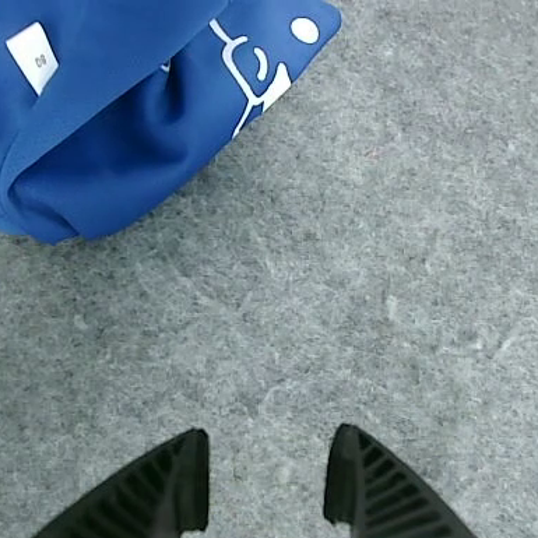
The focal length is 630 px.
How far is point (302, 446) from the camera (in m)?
0.237
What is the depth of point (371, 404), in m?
0.243
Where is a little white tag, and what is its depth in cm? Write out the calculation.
Location: (32, 53)
Edge pixels: (20, 68), (52, 50)
Size in pixels = √((52 − 20)² + (68 − 50)²) = 37 px
Real size ≈ 1.1 cm
Depth = focal length × real size ÷ size in pixels = 630 × 1.1 ÷ 37 = 18.7 cm
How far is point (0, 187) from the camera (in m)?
0.193
